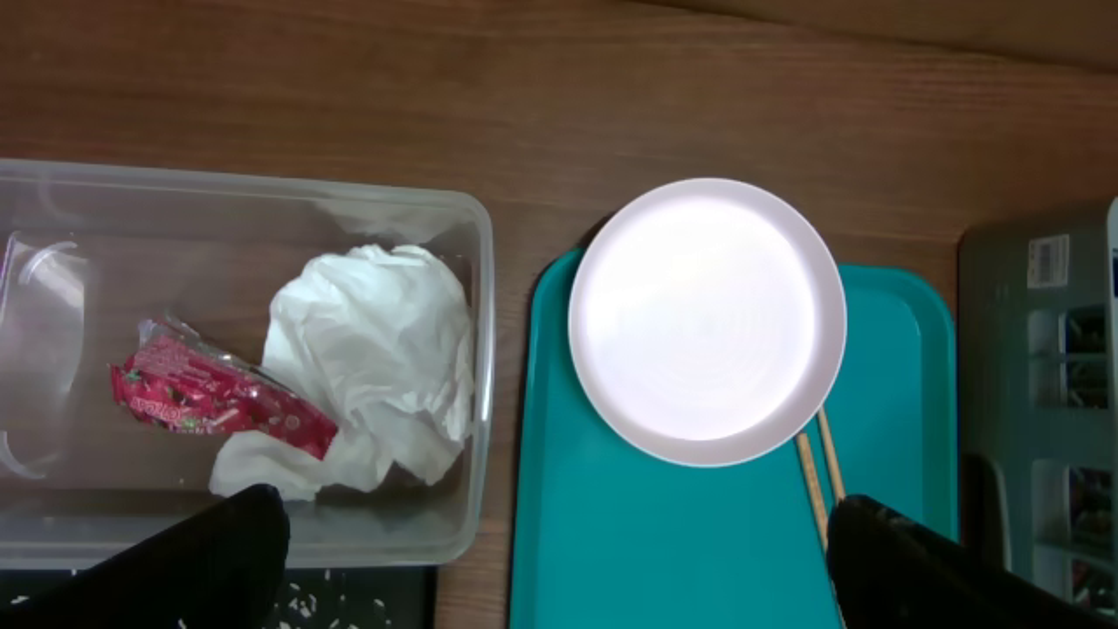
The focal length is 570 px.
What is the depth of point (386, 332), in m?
0.35
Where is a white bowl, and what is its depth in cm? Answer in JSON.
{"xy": [708, 303], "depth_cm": 39.0}
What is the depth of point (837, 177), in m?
0.43
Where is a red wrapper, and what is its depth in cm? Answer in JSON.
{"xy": [193, 392], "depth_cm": 32.6}
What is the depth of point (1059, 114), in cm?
46.8
